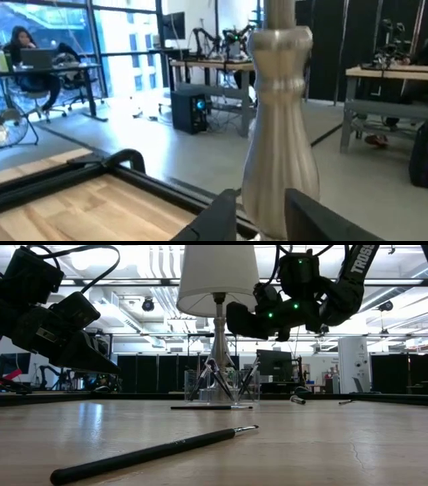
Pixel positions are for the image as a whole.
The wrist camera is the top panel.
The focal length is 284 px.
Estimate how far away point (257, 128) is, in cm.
19.6
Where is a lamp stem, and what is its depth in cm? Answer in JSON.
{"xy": [279, 131], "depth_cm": 18.9}
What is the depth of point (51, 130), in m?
3.558
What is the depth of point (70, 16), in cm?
406.0
